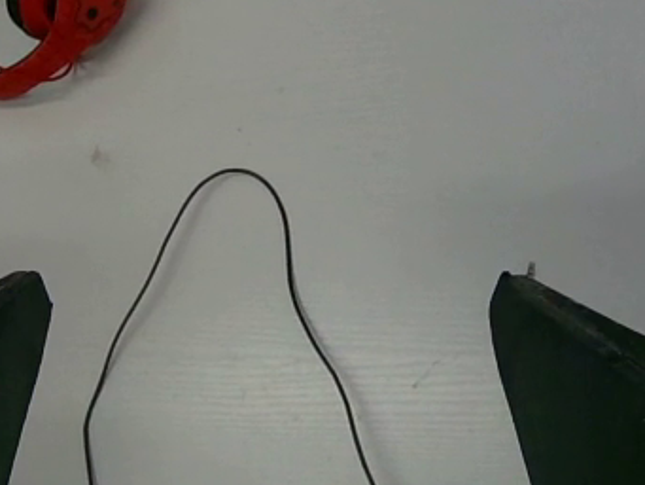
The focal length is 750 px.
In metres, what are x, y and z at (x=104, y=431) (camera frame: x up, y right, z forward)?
(-0.117, -0.136, 0.466)

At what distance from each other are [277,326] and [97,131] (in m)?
0.204

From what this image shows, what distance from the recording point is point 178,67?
20.75 inches

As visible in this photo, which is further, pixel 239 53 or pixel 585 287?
pixel 239 53

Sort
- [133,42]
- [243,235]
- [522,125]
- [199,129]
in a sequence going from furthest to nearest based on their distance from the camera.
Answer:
[133,42]
[199,129]
[243,235]
[522,125]

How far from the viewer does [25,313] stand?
0.135m

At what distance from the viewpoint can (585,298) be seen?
41.3 cm

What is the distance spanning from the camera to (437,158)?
17.98 inches

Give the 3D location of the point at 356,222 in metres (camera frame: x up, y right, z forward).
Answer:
(0.013, 0.020, 0.459)

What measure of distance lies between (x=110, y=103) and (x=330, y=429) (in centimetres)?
28.2

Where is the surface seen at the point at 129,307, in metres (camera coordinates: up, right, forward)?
(-0.042, -0.127, 0.485)

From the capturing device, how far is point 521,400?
13.6 cm

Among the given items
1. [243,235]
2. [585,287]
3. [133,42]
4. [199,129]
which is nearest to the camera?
[585,287]

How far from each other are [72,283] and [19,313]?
387 millimetres

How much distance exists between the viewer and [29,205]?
530 millimetres

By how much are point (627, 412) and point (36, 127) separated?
1.735 feet

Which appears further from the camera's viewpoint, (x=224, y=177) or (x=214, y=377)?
(x=224, y=177)

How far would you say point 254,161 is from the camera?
490mm

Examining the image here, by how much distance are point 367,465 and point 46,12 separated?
1.181ft

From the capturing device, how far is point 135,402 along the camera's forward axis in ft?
1.528

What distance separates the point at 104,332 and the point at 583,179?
30.9cm

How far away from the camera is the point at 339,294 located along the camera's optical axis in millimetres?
450
